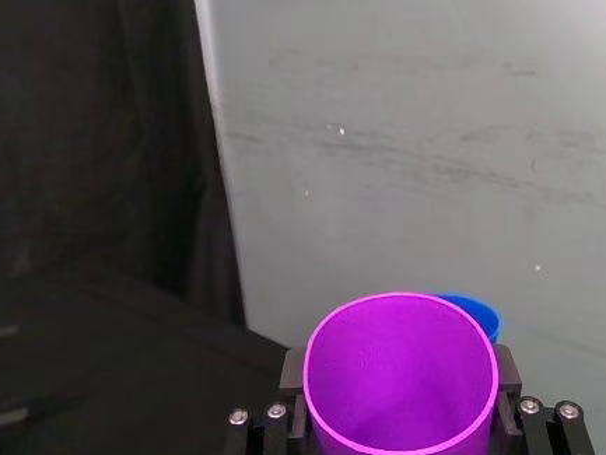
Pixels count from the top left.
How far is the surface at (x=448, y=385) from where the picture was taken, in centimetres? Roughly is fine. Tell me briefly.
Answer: The range from the camera to the surface at (x=448, y=385) is 17 centimetres.
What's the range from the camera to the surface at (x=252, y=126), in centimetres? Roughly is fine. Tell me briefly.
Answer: The depth of the surface at (x=252, y=126) is 99 centimetres.
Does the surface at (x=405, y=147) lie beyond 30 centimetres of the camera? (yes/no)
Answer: Yes.
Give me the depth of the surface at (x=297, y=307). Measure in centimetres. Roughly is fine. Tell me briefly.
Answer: The z-distance from the camera to the surface at (x=297, y=307) is 105 centimetres.
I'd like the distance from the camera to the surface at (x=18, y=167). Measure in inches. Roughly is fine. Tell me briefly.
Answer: In camera coordinates, the surface at (x=18, y=167) has a depth of 33 inches.
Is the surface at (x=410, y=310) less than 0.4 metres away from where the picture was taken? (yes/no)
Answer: Yes.
